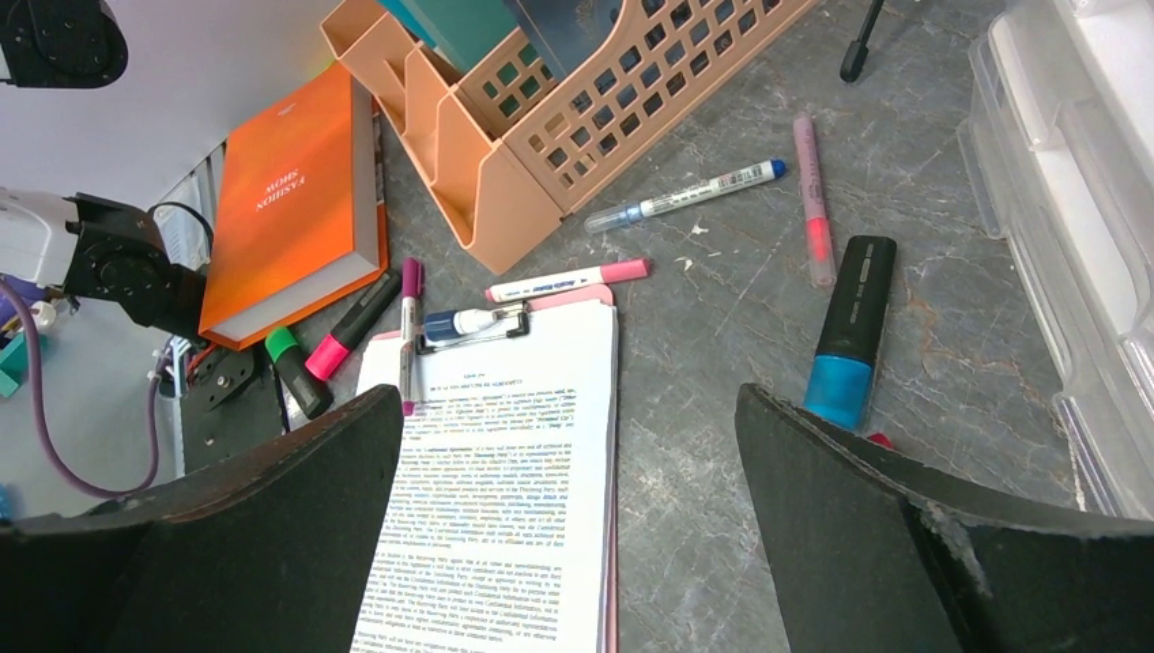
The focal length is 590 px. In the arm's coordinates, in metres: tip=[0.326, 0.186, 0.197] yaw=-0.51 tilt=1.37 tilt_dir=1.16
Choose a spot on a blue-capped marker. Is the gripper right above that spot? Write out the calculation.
Blue-capped marker: at (626, 214)
Spot straight below the gripper: (727, 509)
Offset right in the image ≈ -0.043 m
Offset up in the image ≈ 0.196 m
Image right, in the arm's axes = (cos(yaw), sin(yaw)) = (cos(-0.51), sin(-0.51)) = (0.873, -0.488)
Image up, in the arm's axes = (-sin(yaw), cos(yaw)) = (0.488, 0.873)
Move = offset right * image right + offset up * image up = -0.043 * (0.873, -0.488) + 0.196 * (0.488, 0.873) = (0.058, 0.192) m
Target = tip + move = (0.326, 0.186) + (0.058, 0.192) = (0.384, 0.378) m
Length of the move = sqrt(0.058^2 + 0.192^2) = 0.201 m
Lined up (within 0.02 m)? 0.201 >= 0.02, so no
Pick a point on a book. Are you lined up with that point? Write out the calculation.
Book: at (302, 238)
Spot straight below the gripper: (727, 509)
Offset right in the image ≈ -0.325 m
Offset up in the image ≈ 0.241 m
Image right, in the arm's axes = (cos(yaw), sin(yaw)) = (cos(-0.51), sin(-0.51)) = (0.873, -0.488)
Image up, in the arm's axes = (-sin(yaw), cos(yaw)) = (0.488, 0.873)
Move = offset right * image right + offset up * image up = -0.325 * (0.873, -0.488) + 0.241 * (0.488, 0.873) = (-0.166, 0.369) m
Target = tip + move = (0.326, 0.186) + (-0.166, 0.369) = (0.160, 0.555) m
Length of the move = sqrt((-0.166)^2 + 0.369^2) = 0.405 m
Lined up (within 0.02 m)? 0.405 >= 0.02, so no
